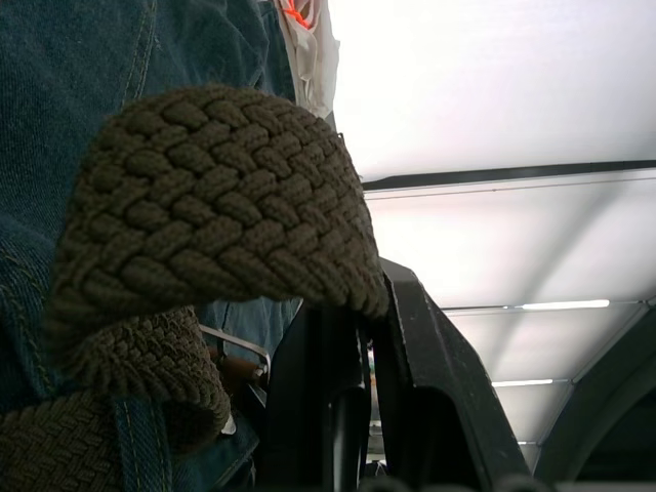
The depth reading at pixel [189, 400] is 10.2 cm.
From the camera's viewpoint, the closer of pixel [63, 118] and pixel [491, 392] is pixel [491, 392].
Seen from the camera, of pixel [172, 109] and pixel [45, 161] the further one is pixel [45, 161].
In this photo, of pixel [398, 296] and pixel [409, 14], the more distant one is pixel [409, 14].
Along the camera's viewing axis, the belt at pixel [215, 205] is 5.8 cm out.
